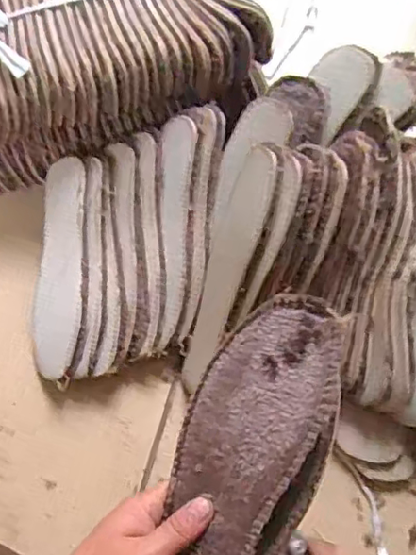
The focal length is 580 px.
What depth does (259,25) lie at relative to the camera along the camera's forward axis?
2.094ft

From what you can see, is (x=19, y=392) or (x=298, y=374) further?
(x=19, y=392)

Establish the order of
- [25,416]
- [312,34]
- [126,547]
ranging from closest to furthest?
1. [126,547]
2. [25,416]
3. [312,34]

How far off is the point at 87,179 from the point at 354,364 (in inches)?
13.33

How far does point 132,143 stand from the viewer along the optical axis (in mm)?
668

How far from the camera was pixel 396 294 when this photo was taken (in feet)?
1.865

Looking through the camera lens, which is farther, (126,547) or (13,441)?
(13,441)

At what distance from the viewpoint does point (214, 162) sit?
2.027 ft

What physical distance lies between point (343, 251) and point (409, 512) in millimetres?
266

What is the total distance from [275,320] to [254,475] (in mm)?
101

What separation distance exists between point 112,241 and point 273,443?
1.102ft

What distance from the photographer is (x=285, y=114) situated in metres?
0.577

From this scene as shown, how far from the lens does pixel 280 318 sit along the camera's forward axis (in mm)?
386

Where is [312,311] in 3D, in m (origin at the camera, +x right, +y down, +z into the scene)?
(0.067, 0.023, 0.381)

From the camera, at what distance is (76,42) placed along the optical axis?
24.64 inches

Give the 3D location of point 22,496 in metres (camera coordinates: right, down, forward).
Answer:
(-0.193, 0.228, 0.571)

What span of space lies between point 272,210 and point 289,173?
33 millimetres

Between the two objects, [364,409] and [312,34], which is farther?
[312,34]

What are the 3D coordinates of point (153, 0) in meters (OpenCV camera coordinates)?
(-0.060, -0.292, 0.650)

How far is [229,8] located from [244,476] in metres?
0.507

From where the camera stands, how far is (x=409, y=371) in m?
0.550

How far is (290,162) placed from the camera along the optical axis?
51.4 cm

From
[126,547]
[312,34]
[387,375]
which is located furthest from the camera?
[312,34]
